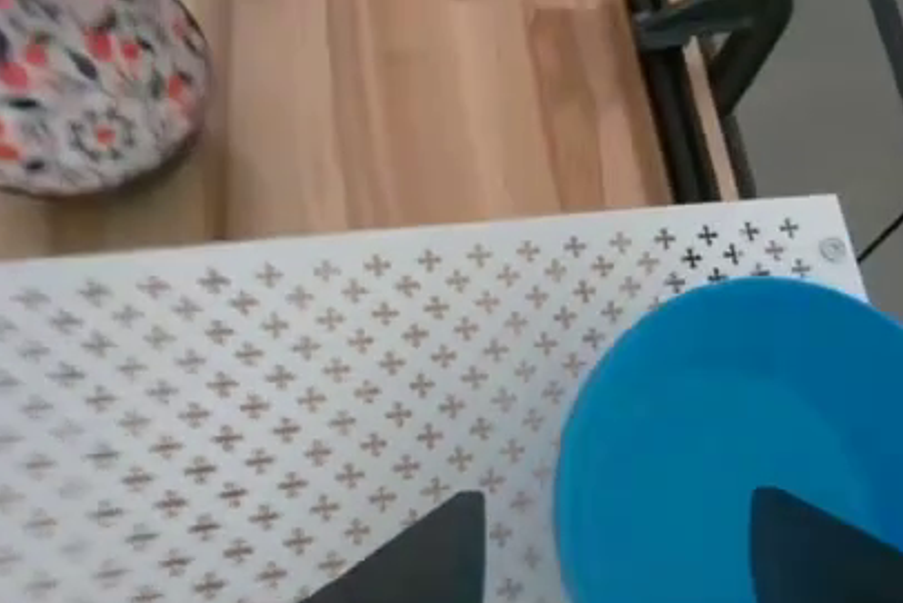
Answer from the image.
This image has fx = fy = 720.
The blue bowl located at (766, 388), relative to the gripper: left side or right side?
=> right
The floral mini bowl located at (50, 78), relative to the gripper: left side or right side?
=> left
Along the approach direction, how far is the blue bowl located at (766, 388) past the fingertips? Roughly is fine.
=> 10 cm
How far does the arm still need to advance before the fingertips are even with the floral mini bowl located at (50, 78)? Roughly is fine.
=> 28 cm
